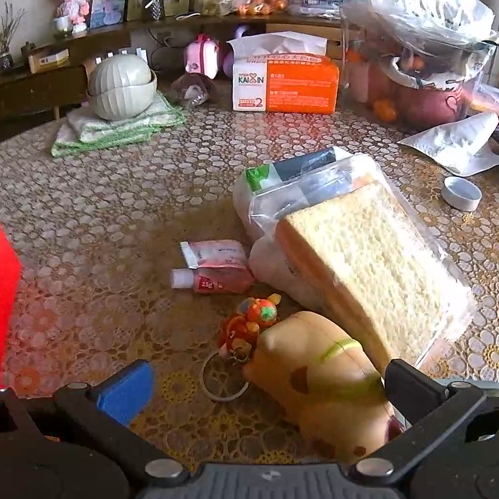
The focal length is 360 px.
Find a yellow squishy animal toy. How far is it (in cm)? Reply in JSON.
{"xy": [321, 384], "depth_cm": 13.9}
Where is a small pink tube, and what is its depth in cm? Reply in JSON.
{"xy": [211, 279], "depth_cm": 21.4}
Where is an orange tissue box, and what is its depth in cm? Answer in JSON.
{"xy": [288, 87], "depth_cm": 39.6}
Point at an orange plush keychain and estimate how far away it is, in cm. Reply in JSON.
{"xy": [250, 321], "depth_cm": 17.8}
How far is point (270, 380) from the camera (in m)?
0.15
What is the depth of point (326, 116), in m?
0.42
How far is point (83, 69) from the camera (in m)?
1.33
